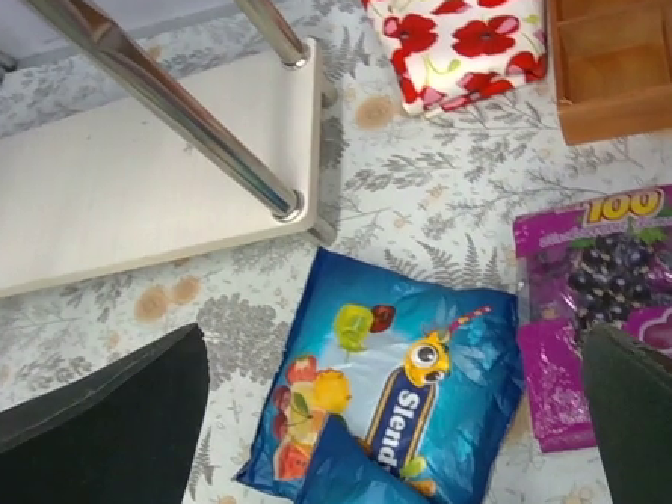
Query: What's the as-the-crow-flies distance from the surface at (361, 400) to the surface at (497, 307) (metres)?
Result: Best guess: 0.120 m.
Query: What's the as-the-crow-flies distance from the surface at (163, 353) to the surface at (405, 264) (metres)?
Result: Best guess: 0.429 m.
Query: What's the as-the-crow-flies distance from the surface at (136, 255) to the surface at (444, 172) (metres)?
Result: Best guess: 0.284 m.
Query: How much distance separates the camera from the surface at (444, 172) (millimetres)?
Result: The depth is 565 mm.
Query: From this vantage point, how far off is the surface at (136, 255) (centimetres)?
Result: The depth is 60.1 cm.
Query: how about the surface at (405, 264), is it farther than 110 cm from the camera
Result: no
